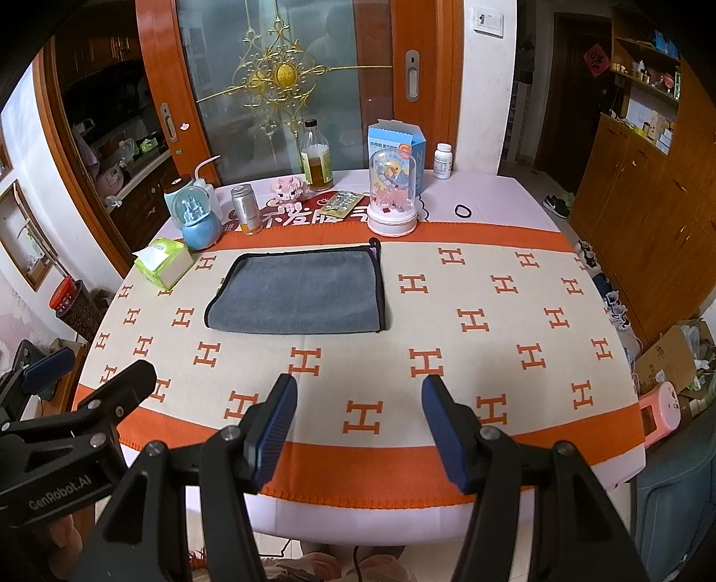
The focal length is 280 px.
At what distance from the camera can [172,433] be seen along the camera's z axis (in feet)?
1.026

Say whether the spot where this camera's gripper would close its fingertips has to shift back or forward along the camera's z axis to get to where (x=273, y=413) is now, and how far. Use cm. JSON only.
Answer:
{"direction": "back", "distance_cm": 3.6}

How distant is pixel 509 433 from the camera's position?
11.70 inches

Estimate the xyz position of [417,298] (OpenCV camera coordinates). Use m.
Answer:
(0.096, -0.015, 0.443)

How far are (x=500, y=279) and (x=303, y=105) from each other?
0.708 m

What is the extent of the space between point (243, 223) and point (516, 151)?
11.229ft

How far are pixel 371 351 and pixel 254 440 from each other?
0.316 m

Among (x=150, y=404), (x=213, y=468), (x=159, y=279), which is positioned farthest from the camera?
(x=159, y=279)

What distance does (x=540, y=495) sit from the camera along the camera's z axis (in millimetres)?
61

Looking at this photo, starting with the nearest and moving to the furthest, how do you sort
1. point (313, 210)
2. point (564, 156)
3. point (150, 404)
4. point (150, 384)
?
point (150, 384) → point (150, 404) → point (313, 210) → point (564, 156)

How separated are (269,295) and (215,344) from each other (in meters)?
0.127

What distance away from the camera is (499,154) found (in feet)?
2.269

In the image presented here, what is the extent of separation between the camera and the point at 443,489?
0.264 m

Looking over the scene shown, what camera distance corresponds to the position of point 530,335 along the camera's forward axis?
1.257 ft

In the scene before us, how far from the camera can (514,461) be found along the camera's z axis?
0.067 metres

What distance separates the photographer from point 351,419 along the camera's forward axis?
0.330m

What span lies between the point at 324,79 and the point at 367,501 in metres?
0.925

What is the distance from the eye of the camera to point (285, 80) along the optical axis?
21.65 inches

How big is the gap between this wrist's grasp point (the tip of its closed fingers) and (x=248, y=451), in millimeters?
66

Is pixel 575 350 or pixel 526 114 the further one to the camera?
pixel 526 114

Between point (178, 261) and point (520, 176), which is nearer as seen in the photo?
point (178, 261)

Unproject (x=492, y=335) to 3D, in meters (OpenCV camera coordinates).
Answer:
(0.209, 0.044, 0.391)

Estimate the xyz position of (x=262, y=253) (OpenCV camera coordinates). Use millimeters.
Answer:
(-203, -113, 539)

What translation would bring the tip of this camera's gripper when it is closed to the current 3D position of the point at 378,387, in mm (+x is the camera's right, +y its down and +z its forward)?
(24, 70, 226)

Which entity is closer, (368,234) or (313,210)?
(368,234)

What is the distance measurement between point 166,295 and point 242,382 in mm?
309

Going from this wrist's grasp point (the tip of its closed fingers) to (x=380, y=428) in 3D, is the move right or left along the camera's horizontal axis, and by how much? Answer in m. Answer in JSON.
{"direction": "right", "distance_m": 0.026}
